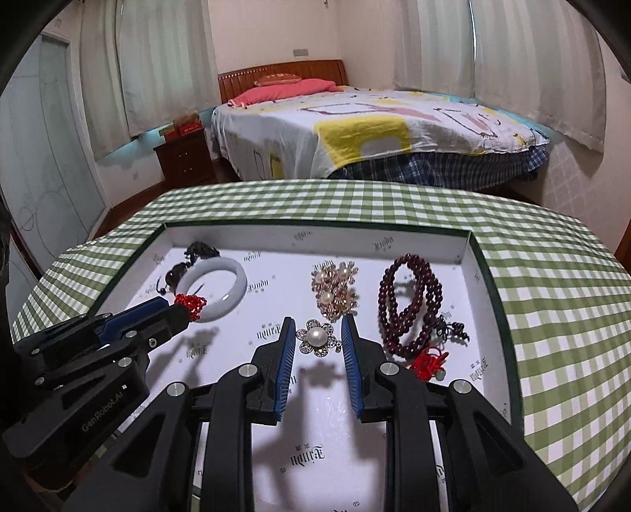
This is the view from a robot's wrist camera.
> Looking at this photo, what's the depth of pixel (504, 254)? [m]
0.203 m
> Kindly provide the distance between pixel (214, 242) and pixel (504, 254). [m]
0.314 m
> How much distance separates the camera from pixel (386, 219)? [m]
0.280 m
> How far off is pixel (214, 242) from whoever took this picture? [m]
0.244 m
> In the actual world, pixel (310, 439) is how far from pixel (386, 219)? [m]
0.244 m
> Less than 0.4 m from the camera: is that where pixel (315, 287) is? Reply YES or NO.
YES
